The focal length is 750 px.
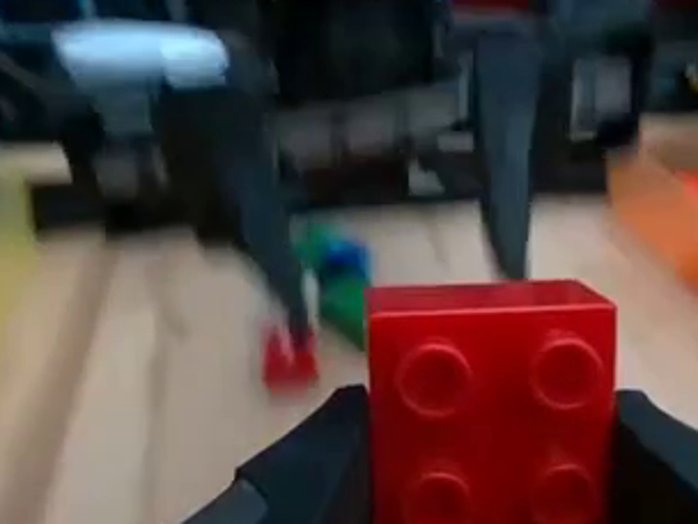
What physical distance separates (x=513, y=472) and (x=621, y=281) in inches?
18.57

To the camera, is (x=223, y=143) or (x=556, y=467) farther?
(x=223, y=143)

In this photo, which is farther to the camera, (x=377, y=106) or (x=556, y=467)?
(x=377, y=106)

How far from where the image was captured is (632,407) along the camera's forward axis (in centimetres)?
9.4

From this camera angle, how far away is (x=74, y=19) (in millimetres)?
2464

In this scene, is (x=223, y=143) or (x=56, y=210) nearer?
(x=223, y=143)

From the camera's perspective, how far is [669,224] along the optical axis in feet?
1.730

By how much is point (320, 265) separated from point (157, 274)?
126mm

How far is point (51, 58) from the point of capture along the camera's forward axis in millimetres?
2284

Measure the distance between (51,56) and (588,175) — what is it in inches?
79.82

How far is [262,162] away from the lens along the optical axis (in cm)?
20.8

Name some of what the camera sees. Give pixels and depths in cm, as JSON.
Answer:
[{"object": "block", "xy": [492, 447], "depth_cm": 9.4}]

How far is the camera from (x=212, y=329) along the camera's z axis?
1.599 ft

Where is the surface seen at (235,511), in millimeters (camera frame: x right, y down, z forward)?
(-10, 23, 68)

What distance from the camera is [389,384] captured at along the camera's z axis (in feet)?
0.309

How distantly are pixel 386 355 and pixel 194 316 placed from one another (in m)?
0.422

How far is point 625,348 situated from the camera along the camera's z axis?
1.505 feet

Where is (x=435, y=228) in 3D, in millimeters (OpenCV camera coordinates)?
(72, -27, 609)
